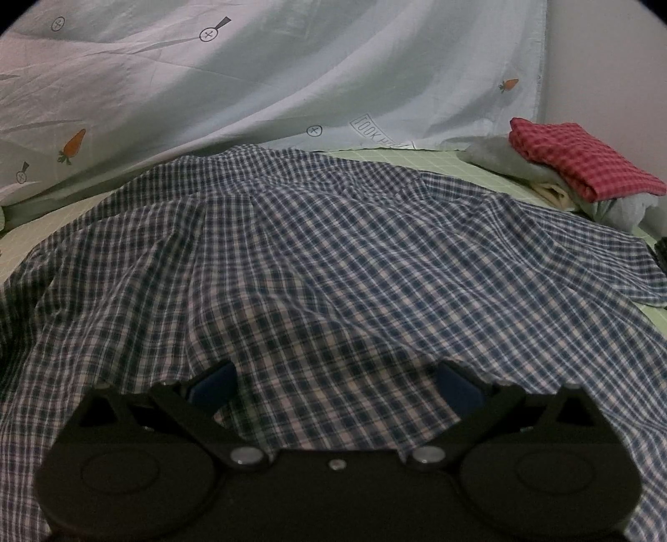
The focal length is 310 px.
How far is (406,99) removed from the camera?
1.555ft

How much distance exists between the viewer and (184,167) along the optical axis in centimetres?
34.3

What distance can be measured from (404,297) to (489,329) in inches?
2.38

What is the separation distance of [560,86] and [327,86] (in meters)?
0.570

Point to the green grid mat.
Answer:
(384, 156)

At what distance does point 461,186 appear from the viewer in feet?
1.048

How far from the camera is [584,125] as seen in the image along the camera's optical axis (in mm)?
472

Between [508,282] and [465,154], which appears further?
[465,154]

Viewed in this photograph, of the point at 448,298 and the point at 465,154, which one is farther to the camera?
the point at 465,154

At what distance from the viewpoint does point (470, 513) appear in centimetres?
3.9

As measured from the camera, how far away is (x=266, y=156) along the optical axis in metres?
0.384

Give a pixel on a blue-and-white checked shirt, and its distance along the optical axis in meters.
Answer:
(333,267), 0.226 meters

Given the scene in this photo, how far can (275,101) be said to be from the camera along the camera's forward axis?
39.4 cm

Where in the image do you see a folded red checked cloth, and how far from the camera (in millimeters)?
(584,158), 309 millimeters

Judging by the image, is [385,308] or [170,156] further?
[170,156]

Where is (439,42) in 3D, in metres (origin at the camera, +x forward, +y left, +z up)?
(0.403, -0.175, 0.436)

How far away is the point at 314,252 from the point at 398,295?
73 millimetres

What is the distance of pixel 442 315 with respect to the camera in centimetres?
19.3

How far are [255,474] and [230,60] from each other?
46.6cm

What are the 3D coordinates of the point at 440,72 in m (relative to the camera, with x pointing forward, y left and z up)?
(0.449, -0.181, 0.397)
